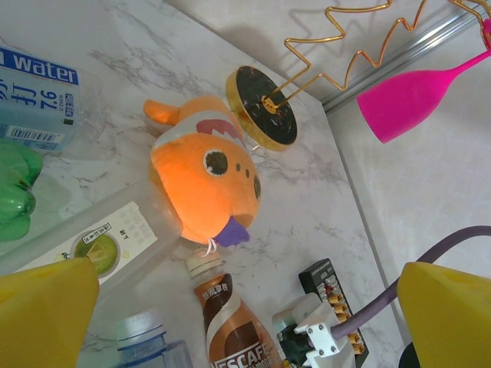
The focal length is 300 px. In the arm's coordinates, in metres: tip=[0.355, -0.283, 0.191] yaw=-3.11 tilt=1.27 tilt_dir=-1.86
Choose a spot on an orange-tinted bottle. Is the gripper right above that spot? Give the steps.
Orange-tinted bottle: at (239, 343)
Where the gripper would land: (60, 335)
Error right in the image ≈ 0.111 m
Error up in the image ≈ 0.002 m
Image right, in the arm's axes = (cos(yaw), sin(yaw)) = (cos(-3.11), sin(-3.11)) = (-1.000, -0.032)
Image up, in the arm's axes = (-sin(yaw), cos(yaw)) = (0.032, -1.000)
Move = error right × image right + error up × image up = 0.111 × (-1.000, -0.032) + 0.002 × (0.032, -1.000) = (-0.111, -0.006) m
Goal = tip + move = (0.355, -0.283) + (-0.111, -0.006) = (0.244, -0.289) m
Length of the move = √((-0.111)² + (-0.006)²) = 0.111 m
Lined up (within 0.02 m)? 0.111 ≥ 0.02, so no
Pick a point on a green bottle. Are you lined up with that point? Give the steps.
Green bottle: at (21, 164)
Where the gripper would land: (60, 335)
Error right in the image ≈ -0.067 m
Error up in the image ≈ 0.078 m
Image right, in the arm's axes = (cos(yaw), sin(yaw)) = (cos(-3.11), sin(-3.11)) = (-1.000, -0.032)
Image up, in the arm's axes = (-sin(yaw), cos(yaw)) = (0.032, -1.000)
Move = error right × image right + error up × image up = -0.067 × (-1.000, -0.032) + 0.078 × (0.032, -1.000) = (0.069, -0.076) m
Goal = tip + move = (0.355, -0.283) + (0.069, -0.076) = (0.424, -0.359) m
Length of the move = √(0.069² + (-0.076)²) = 0.103 m
Lined up (within 0.02 m)? 0.103 ≥ 0.02, so no
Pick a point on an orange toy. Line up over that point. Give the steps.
Orange toy: at (202, 162)
Where the gripper would land: (60, 335)
Error right in the image ≈ 0.037 m
Error up in the image ≈ 0.119 m
Image right, in the arm's axes = (cos(yaw), sin(yaw)) = (cos(-3.11), sin(-3.11)) = (-1.000, -0.032)
Image up, in the arm's axes = (-sin(yaw), cos(yaw)) = (0.032, -1.000)
Move = error right × image right + error up × image up = 0.037 × (-1.000, -0.032) + 0.119 × (0.032, -1.000) = (-0.033, -0.120) m
Goal = tip + move = (0.355, -0.283) + (-0.033, -0.120) = (0.322, -0.403) m
Length of the move = √((-0.033)² + (-0.120)²) = 0.124 m
Lined up to begin with (within 0.02 m)? 0.124 ≥ 0.02, so no
